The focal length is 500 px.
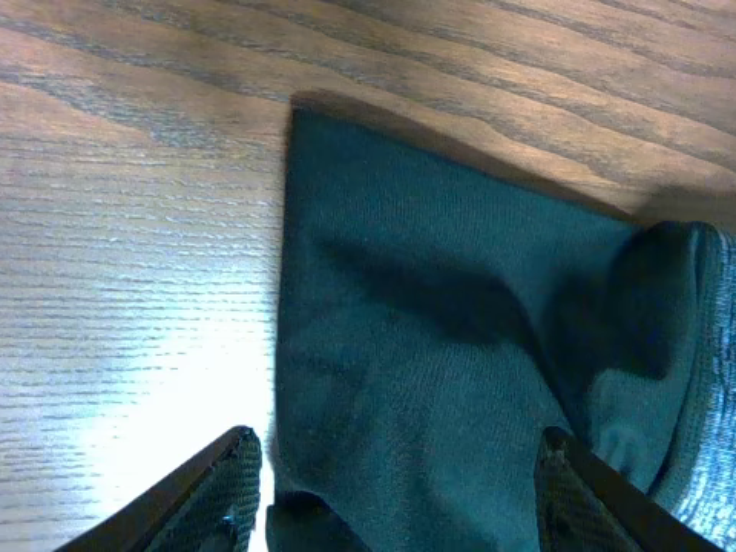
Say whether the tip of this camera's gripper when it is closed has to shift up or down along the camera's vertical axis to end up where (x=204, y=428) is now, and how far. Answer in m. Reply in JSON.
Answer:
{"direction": "down", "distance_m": 0.025}

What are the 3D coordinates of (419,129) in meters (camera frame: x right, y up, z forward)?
(0.020, 0.055, 0.188)

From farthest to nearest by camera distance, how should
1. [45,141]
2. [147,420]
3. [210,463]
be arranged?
[147,420] > [45,141] > [210,463]

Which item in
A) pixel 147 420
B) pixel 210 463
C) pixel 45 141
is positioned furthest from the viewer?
pixel 147 420

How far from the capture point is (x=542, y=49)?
192 millimetres

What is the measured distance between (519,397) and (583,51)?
140 mm

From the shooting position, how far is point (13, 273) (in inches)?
6.53

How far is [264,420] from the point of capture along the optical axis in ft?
0.662

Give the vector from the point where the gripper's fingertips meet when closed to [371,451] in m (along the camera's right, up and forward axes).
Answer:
(-0.002, -0.030, 0.085)

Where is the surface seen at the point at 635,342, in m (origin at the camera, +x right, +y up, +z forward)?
(0.103, -0.026, 0.185)

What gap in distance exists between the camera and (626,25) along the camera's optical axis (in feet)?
0.649

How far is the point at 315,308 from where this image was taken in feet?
0.613

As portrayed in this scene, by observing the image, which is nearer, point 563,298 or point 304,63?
point 304,63

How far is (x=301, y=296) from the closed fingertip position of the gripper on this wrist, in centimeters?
9.8

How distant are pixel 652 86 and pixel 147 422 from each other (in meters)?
0.248

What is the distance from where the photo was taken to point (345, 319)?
0.187 m

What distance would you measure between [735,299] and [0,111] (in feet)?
0.848

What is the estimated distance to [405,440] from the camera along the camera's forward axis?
178mm

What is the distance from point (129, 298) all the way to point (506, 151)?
0.500 feet

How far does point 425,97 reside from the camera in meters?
0.185

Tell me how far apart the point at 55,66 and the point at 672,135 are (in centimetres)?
24.1

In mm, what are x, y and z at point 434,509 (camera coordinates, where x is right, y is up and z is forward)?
(24, -85, 178)

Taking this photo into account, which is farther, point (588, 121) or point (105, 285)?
point (588, 121)

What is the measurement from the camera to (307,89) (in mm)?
174

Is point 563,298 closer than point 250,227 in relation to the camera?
No

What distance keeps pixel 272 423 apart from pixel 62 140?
0.125 m

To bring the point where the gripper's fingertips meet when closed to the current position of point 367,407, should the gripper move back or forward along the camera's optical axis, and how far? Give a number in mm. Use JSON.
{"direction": "forward", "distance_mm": 87}
